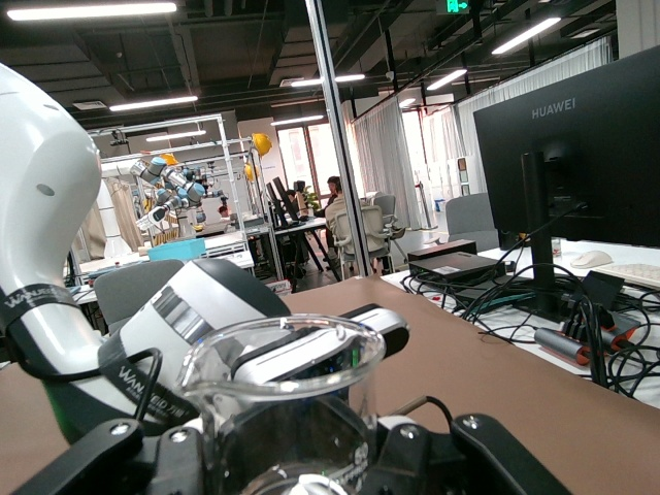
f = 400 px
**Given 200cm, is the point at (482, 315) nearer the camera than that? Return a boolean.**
true

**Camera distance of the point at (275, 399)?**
9.7cm

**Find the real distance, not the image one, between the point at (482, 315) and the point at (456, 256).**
42.2cm

